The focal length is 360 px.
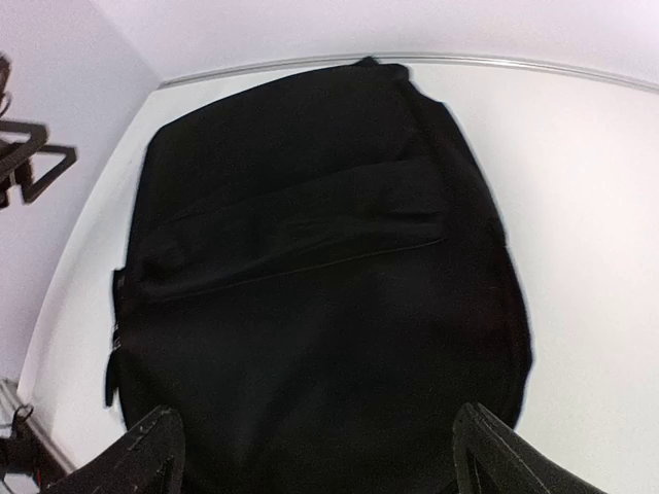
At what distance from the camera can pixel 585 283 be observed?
0.885 feet

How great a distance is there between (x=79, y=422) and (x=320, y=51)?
70.3 centimetres

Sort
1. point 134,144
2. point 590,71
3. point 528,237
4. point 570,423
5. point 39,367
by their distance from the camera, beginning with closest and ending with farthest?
point 570,423 < point 528,237 < point 590,71 < point 39,367 < point 134,144

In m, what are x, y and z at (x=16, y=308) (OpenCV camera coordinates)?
(-0.582, 0.116, 0.497)

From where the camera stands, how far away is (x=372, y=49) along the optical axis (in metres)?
0.504

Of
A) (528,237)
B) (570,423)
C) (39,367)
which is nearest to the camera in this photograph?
(570,423)

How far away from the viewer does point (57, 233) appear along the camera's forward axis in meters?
0.568

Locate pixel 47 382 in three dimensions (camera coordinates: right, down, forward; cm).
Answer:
(-46.9, 23.0, 45.1)

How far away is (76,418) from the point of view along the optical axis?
40.1cm

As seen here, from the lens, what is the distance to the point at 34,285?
1.740ft

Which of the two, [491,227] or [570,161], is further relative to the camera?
[570,161]

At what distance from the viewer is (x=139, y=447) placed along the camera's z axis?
0.066 metres

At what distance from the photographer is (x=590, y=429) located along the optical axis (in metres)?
0.218

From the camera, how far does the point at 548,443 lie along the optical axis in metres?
0.229

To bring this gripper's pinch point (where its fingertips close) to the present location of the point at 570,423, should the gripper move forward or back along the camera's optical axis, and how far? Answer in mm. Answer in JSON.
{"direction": "forward", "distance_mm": 134}

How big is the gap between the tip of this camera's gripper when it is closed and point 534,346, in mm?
257

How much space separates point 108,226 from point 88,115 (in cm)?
26.3

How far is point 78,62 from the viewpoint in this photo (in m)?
0.528

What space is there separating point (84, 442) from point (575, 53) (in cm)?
89.5

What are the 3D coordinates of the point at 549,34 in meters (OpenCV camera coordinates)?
(0.313, -0.294, 0.358)

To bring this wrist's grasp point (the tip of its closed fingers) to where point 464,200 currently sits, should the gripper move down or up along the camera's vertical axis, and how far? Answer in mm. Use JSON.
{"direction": "up", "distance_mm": 86}

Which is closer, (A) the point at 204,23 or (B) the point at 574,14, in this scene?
(B) the point at 574,14

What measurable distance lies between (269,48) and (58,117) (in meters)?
0.431

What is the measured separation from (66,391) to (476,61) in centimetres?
79.9

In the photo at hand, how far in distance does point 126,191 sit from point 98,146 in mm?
179

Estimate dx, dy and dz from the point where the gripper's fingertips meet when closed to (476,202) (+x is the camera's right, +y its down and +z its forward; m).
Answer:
(0.112, -0.085, 0.152)

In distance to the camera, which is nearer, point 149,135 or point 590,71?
point 590,71
